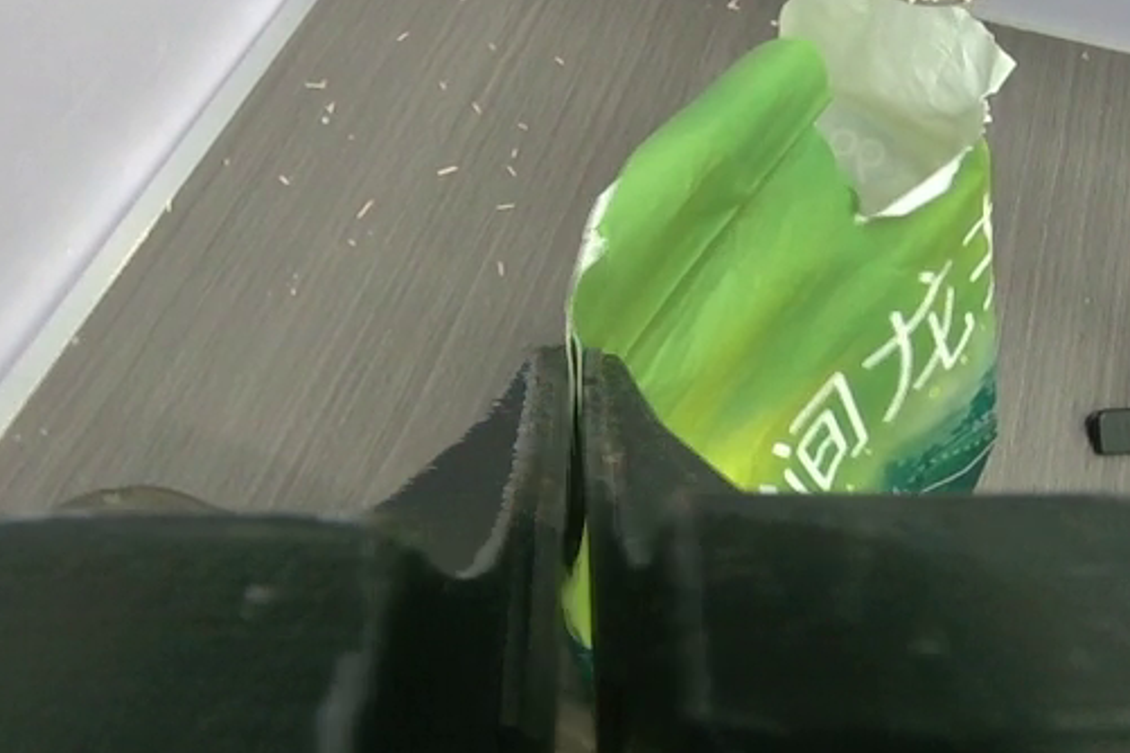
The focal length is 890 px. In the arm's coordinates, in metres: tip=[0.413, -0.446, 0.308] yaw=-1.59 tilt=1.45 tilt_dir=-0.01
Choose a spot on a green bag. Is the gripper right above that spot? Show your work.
Green bag: at (783, 269)
Going straight down, the gripper lands at: (645, 652)
Offset right in the picture ≈ 0.042 m
Offset up in the picture ≈ 0.039 m
Picture right, in the arm's axes = (cos(yaw), sin(yaw)) = (cos(-1.59), sin(-1.59)) = (-0.019, -1.000)
Picture up, in the arm's axes = (-sin(yaw), cos(yaw)) = (1.000, -0.019)
Move = offset right × picture right + offset up × picture up = 0.042 × (-0.019, -1.000) + 0.039 × (1.000, -0.019) = (0.038, -0.043) m
Target = tip + move = (0.413, -0.446) + (0.038, -0.043) = (0.451, -0.489) m
Length of the move = √(0.038² + (-0.043)²) = 0.057 m
Lined up (within 0.02 m)? 0.057 ≥ 0.02, so no
